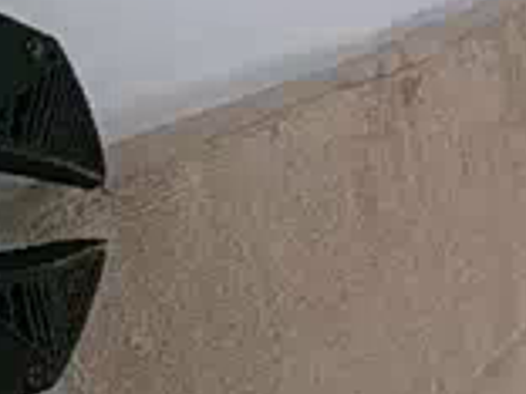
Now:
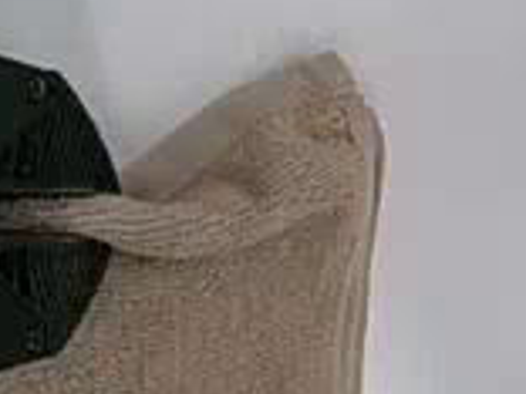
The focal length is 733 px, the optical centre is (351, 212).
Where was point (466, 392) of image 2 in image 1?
out of view
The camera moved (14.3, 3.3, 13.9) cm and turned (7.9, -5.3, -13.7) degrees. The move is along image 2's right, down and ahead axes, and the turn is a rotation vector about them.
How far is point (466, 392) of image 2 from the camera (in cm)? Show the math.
Same point in image 1: out of view, so can't triangulate
Depth by eye ~ 34.3 cm
